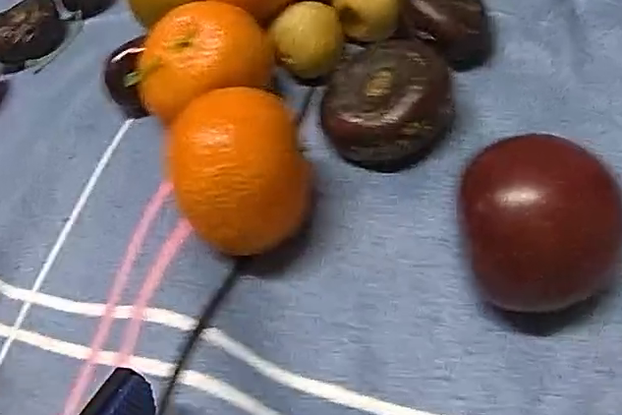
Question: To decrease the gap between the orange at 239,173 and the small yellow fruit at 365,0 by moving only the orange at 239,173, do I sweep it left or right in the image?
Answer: right

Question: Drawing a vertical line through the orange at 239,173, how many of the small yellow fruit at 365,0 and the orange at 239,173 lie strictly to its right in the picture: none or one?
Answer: one

